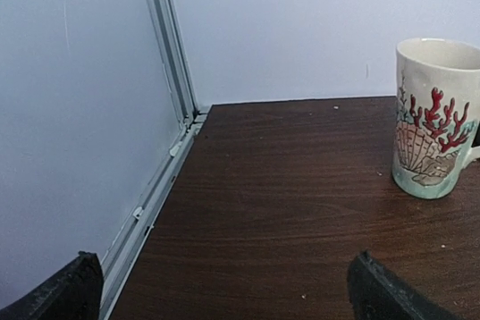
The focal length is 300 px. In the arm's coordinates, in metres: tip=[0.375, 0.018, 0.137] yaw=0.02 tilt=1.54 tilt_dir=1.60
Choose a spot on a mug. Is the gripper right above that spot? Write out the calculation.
Mug: at (447, 86)
Going straight down, the gripper lands: below the image
Offset right in the image: about 0.168 m
Offset up in the image: about 0.117 m
Image right, in the arm's axes = (cos(yaw), sin(yaw)) = (cos(0.02), sin(0.02)) = (1.000, 0.020)
Image up, in the arm's axes = (-sin(yaw), cos(yaw)) = (-0.020, 1.000)
Move = offset right * image right + offset up * image up = 0.168 * (1.000, 0.020) + 0.117 * (-0.020, 1.000) = (0.166, 0.120) m
Goal = tip + move = (0.375, 0.018) + (0.166, 0.120) = (0.541, 0.138) m
Length of the move = sqrt(0.166^2 + 0.120^2) = 0.205 m
Lined up (within 0.02 m)? 0.205 >= 0.02, so no
